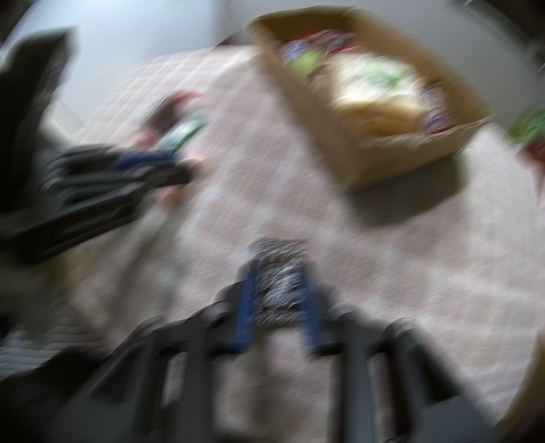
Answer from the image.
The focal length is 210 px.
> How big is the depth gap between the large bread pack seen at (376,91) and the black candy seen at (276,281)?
22 millimeters
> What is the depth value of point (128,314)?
138 millimeters
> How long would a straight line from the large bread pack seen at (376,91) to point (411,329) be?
168 millimeters
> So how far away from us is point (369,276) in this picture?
133 millimeters
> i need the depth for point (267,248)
124 millimeters
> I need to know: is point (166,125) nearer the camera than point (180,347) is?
no
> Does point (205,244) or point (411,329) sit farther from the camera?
point (205,244)
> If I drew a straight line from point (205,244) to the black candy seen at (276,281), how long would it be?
68 millimeters
